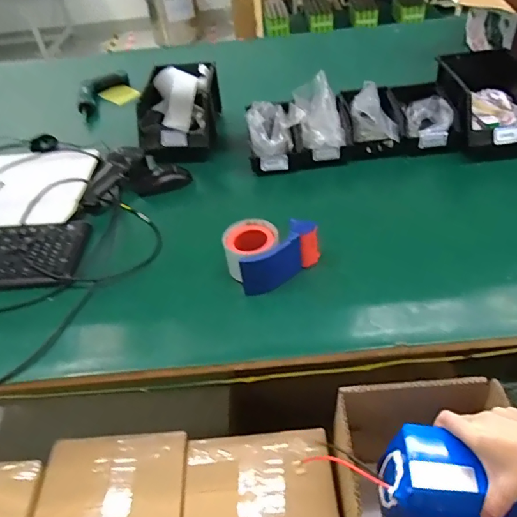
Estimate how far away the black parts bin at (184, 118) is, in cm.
105.5
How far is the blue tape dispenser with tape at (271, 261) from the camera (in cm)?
72.7
